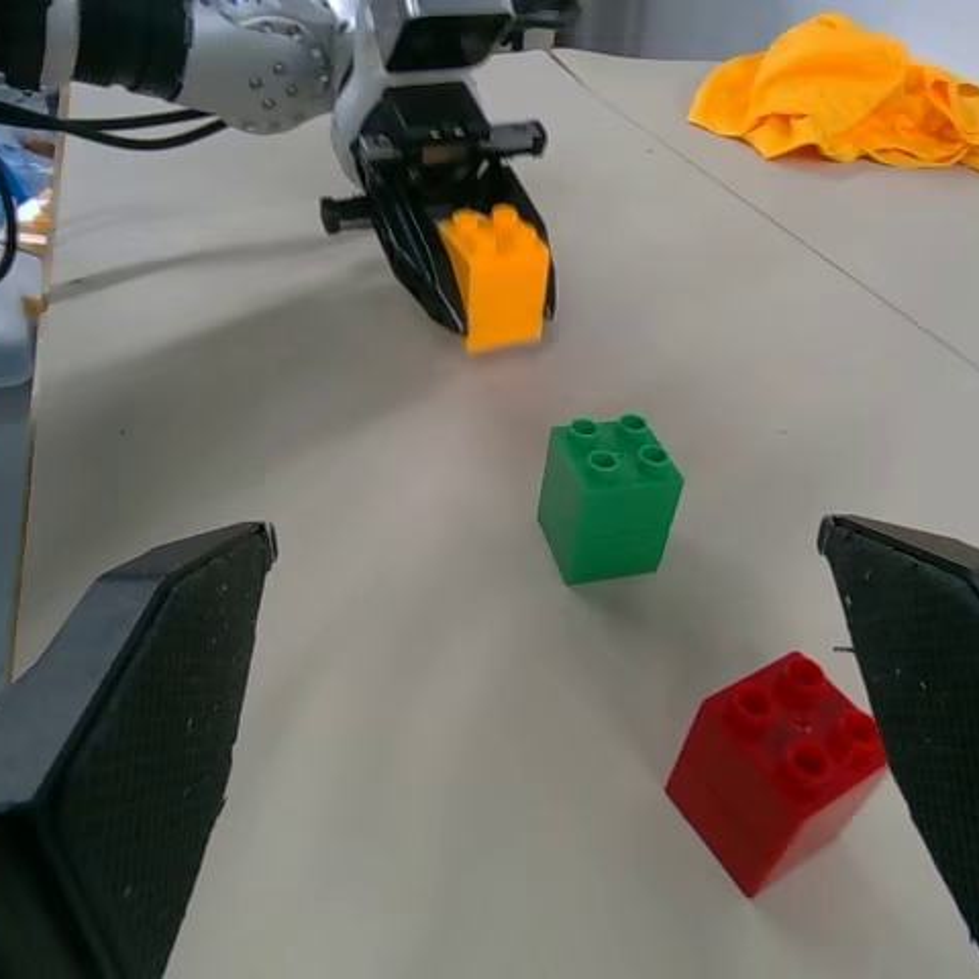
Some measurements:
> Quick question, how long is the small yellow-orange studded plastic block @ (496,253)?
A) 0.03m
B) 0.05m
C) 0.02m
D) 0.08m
B)
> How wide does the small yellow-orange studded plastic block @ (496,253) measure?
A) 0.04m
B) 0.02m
A)
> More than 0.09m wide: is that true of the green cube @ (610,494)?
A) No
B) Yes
A)
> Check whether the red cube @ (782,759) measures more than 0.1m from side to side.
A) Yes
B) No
B)
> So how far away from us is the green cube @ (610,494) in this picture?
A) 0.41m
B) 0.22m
B)
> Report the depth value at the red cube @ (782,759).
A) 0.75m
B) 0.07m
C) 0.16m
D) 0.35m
C)
